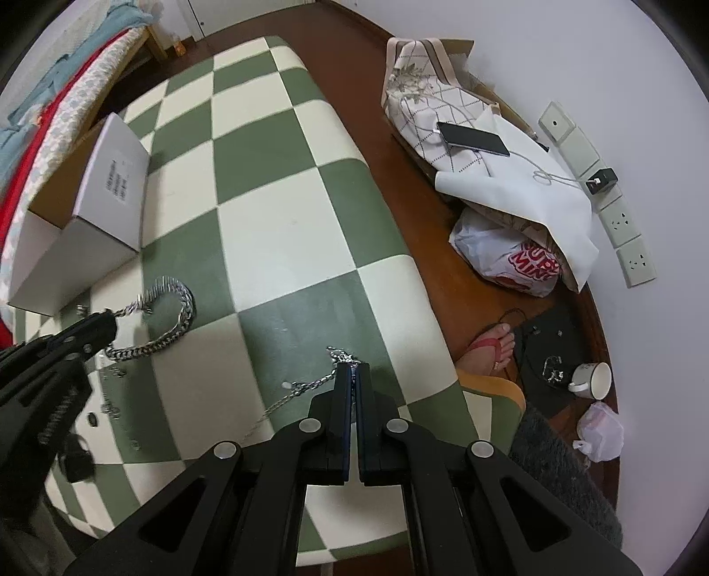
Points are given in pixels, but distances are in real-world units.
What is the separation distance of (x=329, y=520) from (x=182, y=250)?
195 mm

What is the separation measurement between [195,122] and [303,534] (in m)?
0.34

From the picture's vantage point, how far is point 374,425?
0.271ft

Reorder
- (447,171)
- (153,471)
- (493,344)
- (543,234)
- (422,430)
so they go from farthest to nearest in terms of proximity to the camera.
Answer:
(493,344), (447,171), (543,234), (153,471), (422,430)

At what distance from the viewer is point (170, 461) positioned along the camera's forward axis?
0.13 m

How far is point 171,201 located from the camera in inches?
6.58

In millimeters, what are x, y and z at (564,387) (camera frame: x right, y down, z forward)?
(517, 212, 496)

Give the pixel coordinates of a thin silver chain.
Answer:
(306, 386)

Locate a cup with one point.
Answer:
(594, 381)

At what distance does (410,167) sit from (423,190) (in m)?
0.08

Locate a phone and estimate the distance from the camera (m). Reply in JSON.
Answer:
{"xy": [474, 138], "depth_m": 0.438}

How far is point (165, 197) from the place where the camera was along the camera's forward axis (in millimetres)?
169

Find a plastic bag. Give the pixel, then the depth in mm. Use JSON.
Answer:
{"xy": [510, 257], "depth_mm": 456}

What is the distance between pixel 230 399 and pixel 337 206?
130mm

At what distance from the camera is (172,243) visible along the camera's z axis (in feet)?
0.52

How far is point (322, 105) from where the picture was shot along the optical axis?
0.594 feet

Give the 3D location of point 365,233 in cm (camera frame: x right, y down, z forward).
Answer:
(0.7, -3.9, 15.4)

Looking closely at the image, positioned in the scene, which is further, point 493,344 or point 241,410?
point 493,344

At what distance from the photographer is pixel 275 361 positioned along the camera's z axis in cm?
14.1

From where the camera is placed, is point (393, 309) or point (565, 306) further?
point (565, 306)

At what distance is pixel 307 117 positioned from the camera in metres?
0.18
